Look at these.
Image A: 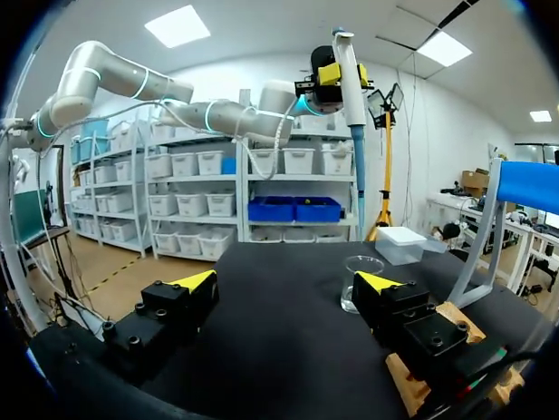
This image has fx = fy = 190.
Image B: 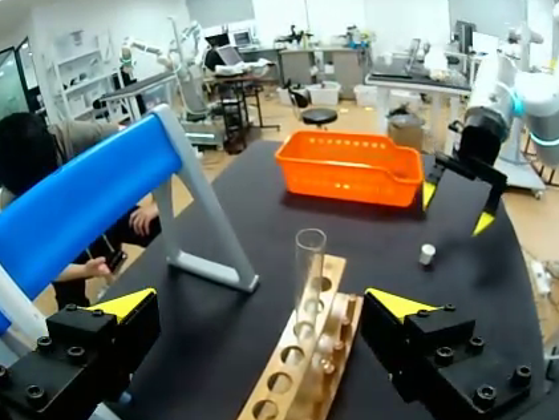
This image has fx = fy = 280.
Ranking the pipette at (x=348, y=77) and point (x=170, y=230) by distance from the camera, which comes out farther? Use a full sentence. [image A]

Out of the pipette at (x=348, y=77) and point (x=170, y=230), the one further from the camera is point (x=170, y=230).

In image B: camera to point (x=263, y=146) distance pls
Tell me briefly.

The camera sees point (x=263, y=146) at a depth of 0.80 m.

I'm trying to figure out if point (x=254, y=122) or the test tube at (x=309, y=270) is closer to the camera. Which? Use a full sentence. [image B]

Between point (x=254, y=122) and the test tube at (x=309, y=270), the one more in the foreground is the test tube at (x=309, y=270).

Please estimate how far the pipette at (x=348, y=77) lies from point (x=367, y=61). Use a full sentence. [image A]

Measured in 3D, the distance from the pipette at (x=348, y=77) to point (x=367, y=61) is 2.72 m.

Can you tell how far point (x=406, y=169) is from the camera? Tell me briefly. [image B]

Point (x=406, y=169) appears at a camera distance of 0.59 m.

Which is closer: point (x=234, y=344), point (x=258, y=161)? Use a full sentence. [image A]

Comparing how far point (x=234, y=344) and point (x=258, y=161) are from the camera, the nearer is point (x=234, y=344).

